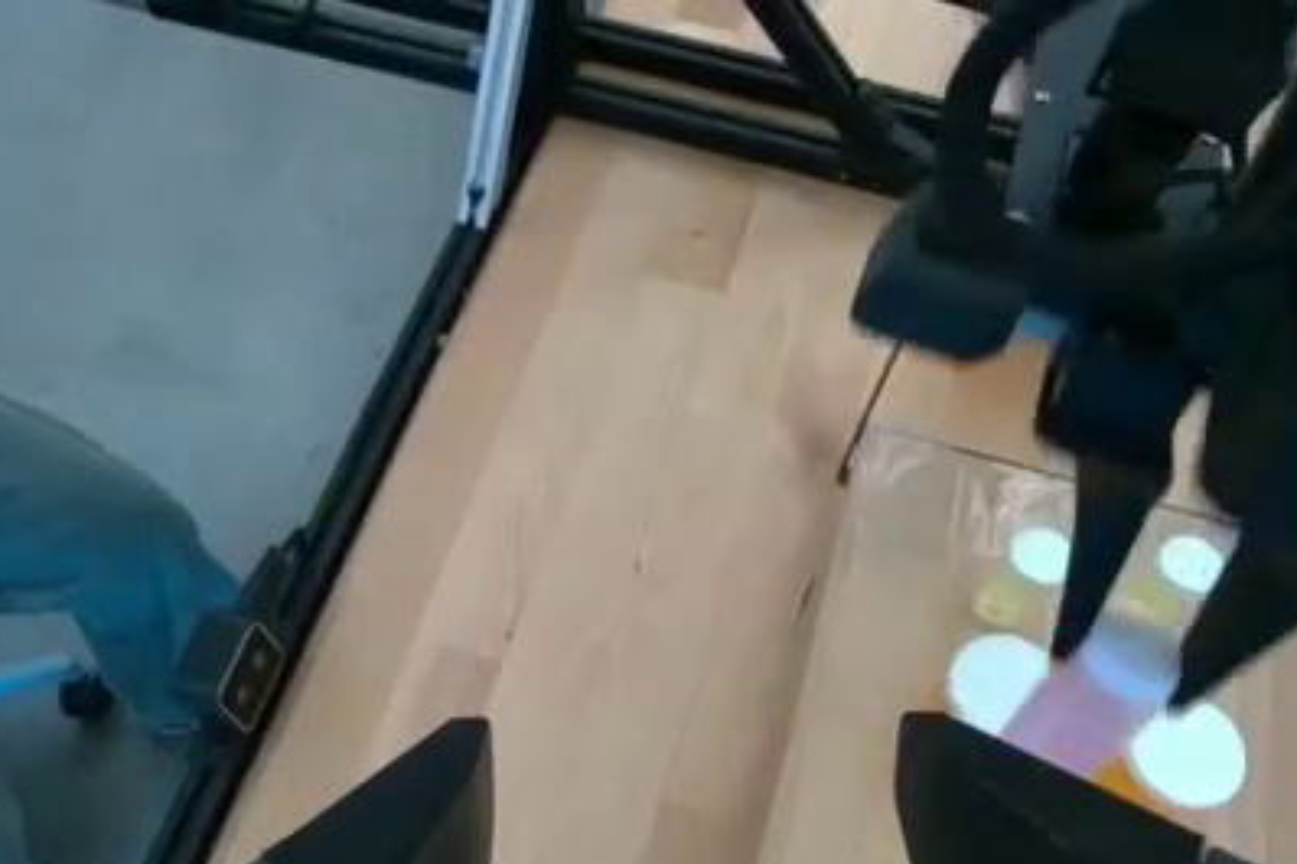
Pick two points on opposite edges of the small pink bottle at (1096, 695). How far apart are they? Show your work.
Physical size ≈ 2.6 cm
Edge pixels: (1065, 666), (1136, 732)
Size in the image = √((1136 - 1065)² + (732 - 666)²) = 97 px
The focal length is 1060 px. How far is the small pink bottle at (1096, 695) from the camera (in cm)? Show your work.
Depth = focal length × physical size / size in the image = 1060 × 2.6 / 97 = 28.4 cm
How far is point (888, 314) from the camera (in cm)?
21.9
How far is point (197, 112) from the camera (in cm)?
179.5
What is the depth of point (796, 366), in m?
0.61
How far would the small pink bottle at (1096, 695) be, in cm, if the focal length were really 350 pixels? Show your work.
Depth = focal length × physical size / size in the image = 350 × 2.6 / 97 = 9.4 cm
